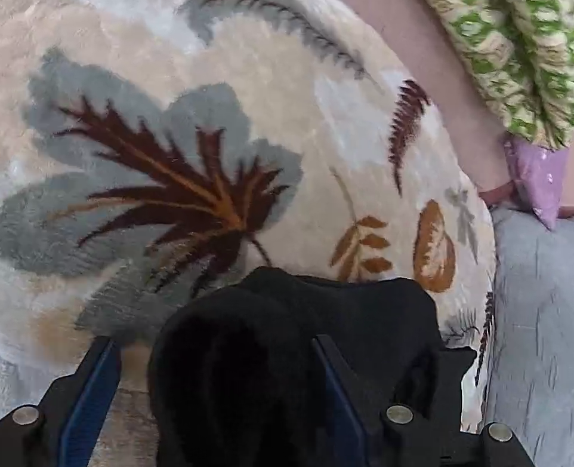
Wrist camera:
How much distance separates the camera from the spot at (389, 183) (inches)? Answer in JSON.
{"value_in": 12.9}
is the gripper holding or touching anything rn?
It looks like it's at a piece of black fabric, which sits right between the two fingers.
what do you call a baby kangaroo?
a joey
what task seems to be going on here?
Looks like the gripper is picking up or handling a piece of cloth.
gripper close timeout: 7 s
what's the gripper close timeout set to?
7 s
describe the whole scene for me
A crumpled black cloth lies on a beige fabric surface printed with grey, brown and rust leaves, with gripper fingers at the bottom edge. Along the right side there's something green and white with a bumpy texture, a bit of purple, and some plain pinkish and grey fabric.
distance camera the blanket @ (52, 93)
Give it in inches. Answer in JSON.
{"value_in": 4.5}
